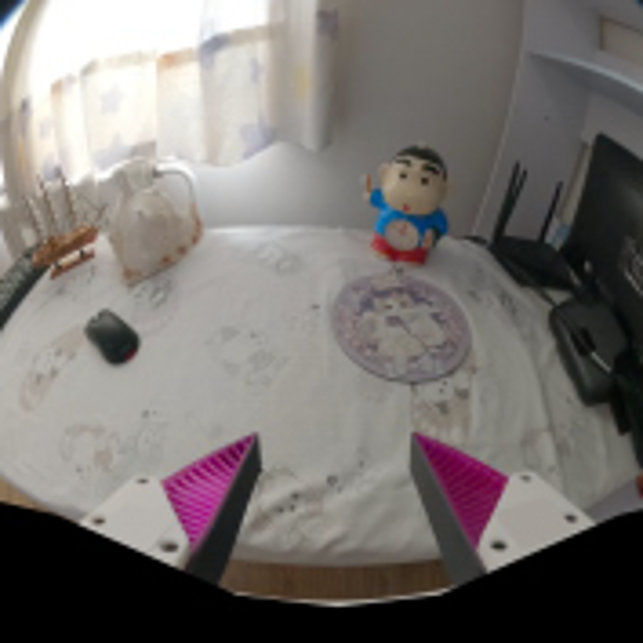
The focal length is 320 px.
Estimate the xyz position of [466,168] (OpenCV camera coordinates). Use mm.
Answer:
(400, -427, 745)

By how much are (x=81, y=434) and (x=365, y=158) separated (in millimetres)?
859

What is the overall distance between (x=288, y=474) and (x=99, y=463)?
253mm

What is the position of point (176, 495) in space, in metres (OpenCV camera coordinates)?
(-0.052, 0.062, 0.091)

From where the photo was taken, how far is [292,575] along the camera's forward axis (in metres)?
0.81

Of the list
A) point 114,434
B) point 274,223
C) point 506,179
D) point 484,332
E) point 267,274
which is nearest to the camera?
point 114,434

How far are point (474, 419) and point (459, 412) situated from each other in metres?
0.02

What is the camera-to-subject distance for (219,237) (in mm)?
621

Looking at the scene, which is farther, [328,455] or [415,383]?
[415,383]

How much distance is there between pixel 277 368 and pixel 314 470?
0.15 meters

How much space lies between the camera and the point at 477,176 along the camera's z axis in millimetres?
756

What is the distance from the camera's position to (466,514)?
8.0 cm

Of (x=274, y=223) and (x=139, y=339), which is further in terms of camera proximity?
(x=274, y=223)

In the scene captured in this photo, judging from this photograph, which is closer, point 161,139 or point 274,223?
point 161,139

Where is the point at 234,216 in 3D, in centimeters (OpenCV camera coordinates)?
(-26.5, -31.5, 89.6)

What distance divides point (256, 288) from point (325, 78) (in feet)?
1.55

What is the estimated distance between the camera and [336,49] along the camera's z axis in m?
0.48

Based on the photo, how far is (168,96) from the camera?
0.52 meters

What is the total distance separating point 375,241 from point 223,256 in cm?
29.7

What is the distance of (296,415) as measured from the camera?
0.38 m

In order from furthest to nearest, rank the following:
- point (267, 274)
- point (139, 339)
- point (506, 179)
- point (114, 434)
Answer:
point (506, 179), point (267, 274), point (139, 339), point (114, 434)

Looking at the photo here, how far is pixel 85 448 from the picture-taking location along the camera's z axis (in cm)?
30.7

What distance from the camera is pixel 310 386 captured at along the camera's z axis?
411 mm
